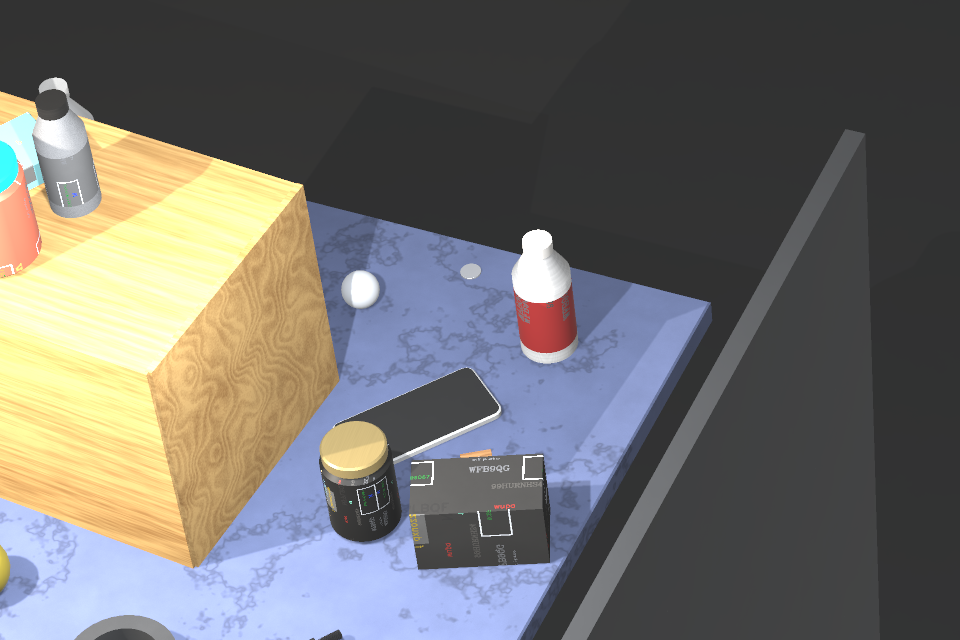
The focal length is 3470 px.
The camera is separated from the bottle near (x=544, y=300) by 3.45 m.
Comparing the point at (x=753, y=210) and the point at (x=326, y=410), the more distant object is the point at (x=753, y=210).
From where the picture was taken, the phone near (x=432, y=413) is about 3.47 m away.
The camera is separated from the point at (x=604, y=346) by 3.52 m.
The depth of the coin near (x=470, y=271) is 3.62 m.
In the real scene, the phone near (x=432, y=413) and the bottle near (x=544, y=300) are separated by 0.16 m, point to point.
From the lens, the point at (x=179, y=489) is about 3.29 m away.
